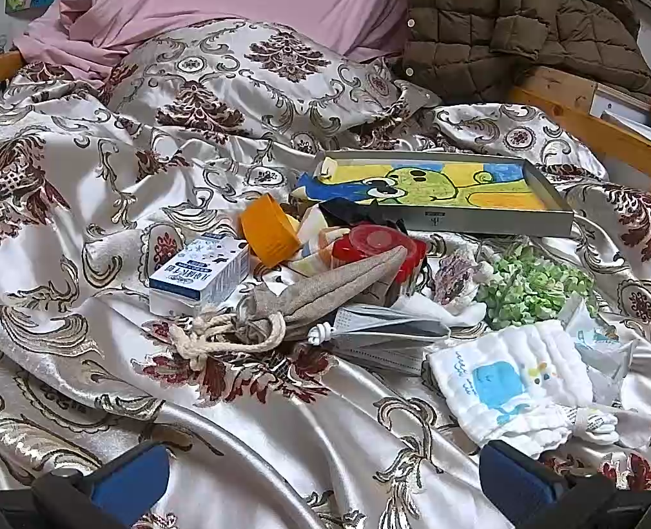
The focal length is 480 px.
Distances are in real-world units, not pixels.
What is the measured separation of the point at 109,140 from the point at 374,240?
361 millimetres

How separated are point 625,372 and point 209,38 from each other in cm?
102.8

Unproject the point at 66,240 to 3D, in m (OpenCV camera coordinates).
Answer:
(-0.242, -0.028, 0.408)

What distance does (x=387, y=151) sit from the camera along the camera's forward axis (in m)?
0.838

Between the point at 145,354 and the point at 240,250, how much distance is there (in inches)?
7.22

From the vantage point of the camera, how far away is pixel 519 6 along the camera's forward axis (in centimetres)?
94.3

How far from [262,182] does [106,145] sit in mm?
256

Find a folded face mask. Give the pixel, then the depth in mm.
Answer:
[383,331], 359 mm

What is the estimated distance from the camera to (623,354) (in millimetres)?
358

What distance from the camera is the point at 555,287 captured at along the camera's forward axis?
0.465 metres

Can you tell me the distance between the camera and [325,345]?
36.5 centimetres

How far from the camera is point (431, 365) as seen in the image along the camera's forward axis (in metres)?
0.375

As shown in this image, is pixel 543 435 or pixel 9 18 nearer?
pixel 543 435

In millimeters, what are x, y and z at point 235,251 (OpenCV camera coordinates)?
(-89, -14, 475)

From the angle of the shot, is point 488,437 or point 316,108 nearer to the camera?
point 488,437

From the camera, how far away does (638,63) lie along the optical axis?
98.2cm

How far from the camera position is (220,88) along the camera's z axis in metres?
0.877

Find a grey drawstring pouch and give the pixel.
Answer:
(318, 297)

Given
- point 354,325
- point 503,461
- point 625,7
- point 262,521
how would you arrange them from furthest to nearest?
point 625,7 → point 354,325 → point 262,521 → point 503,461
